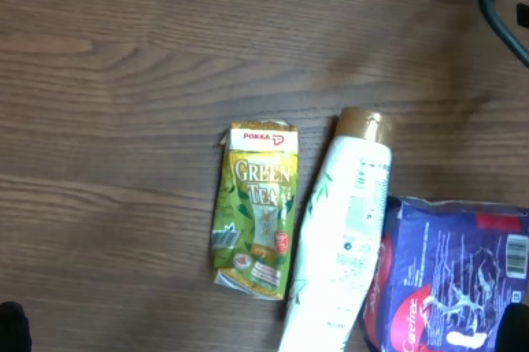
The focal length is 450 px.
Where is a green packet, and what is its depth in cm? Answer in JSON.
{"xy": [255, 211], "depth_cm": 34.0}
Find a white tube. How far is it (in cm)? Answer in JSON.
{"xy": [340, 233], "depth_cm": 35.5}
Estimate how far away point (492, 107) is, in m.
0.412
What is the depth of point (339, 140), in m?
0.360
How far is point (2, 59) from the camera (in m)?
0.376
